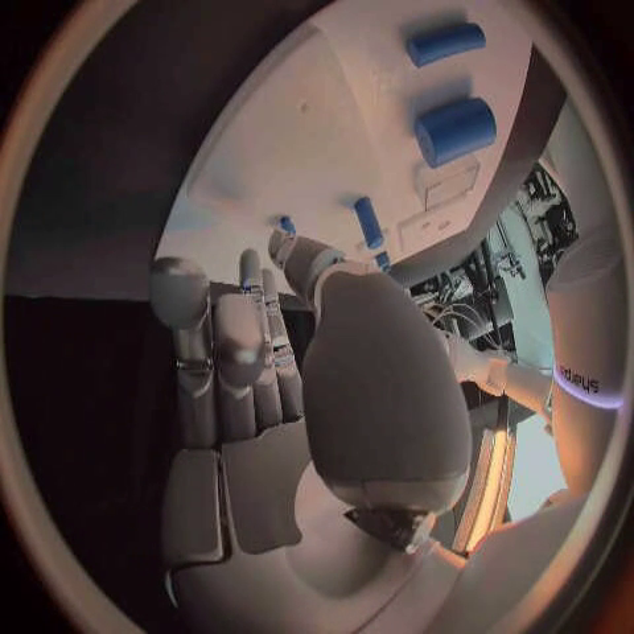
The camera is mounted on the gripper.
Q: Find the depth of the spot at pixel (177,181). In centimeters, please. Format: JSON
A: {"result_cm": 9.1}
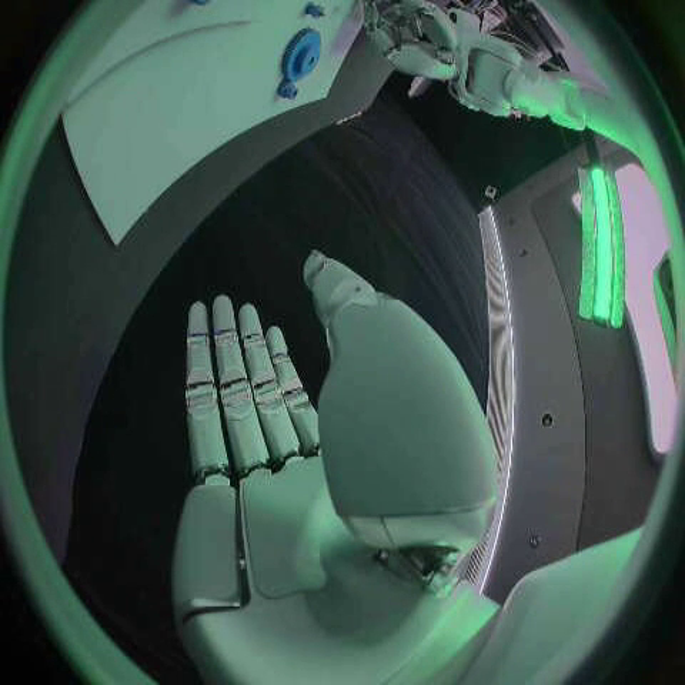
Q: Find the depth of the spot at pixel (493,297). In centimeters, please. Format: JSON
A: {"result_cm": 169.2}
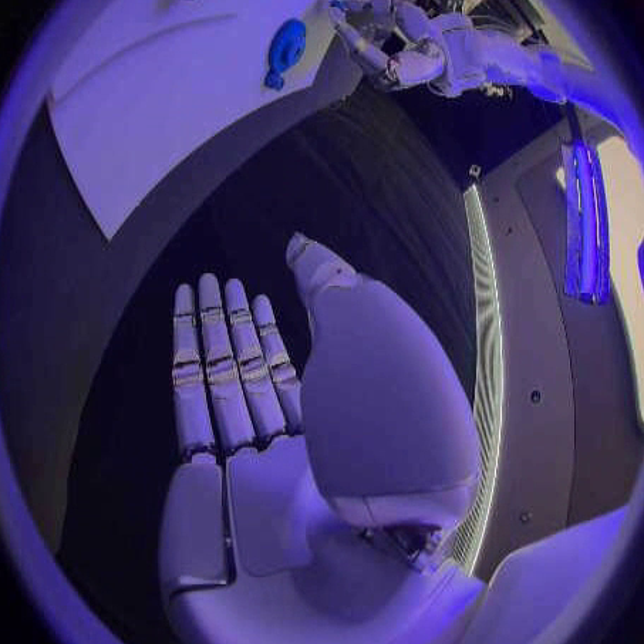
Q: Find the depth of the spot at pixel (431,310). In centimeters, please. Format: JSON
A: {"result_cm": 109.4}
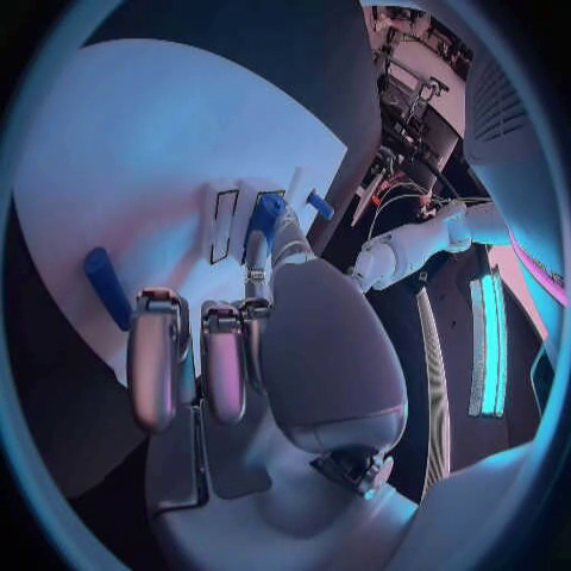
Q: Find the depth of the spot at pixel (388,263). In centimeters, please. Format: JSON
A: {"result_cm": 33.8}
